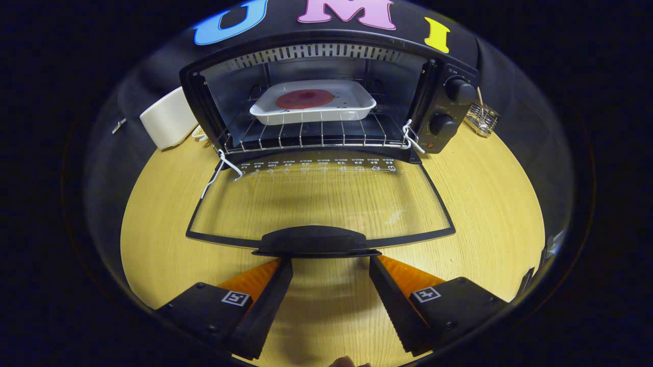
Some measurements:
the black toaster oven @ x=444, y=109 to the spot at x=403, y=300 depth separation: 7.4 centimetres
the spot at x=242, y=219 to the spot at x=381, y=280 depth separation: 7.4 centimetres
the spot at x=217, y=162 to the spot at x=454, y=244 depth separation: 8.0 centimetres
the spot at x=325, y=166 depth (from camera): 22.7 centimetres
the spot at x=381, y=280–the black toaster oven @ x=444, y=109 distance: 21.3 centimetres
Distance (the spot at x=242, y=219, the spot at x=454, y=244): 26.8 centimetres
